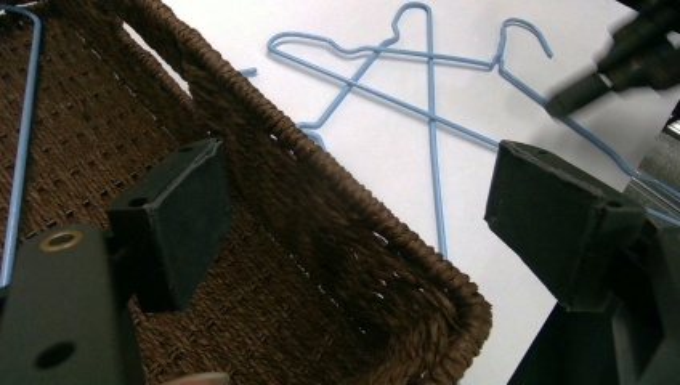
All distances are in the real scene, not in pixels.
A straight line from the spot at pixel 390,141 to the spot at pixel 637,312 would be 22.0 cm long.
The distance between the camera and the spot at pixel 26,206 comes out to 20.2 cm.
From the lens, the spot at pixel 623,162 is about 30.4 cm away.
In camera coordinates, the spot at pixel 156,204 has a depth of 6.8 cm.
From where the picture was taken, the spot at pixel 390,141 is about 27.5 cm away.
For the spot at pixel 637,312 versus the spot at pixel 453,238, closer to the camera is the spot at pixel 637,312.
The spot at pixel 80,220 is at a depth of 20.3 cm.
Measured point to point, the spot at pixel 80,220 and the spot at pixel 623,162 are 41.8 cm apart.
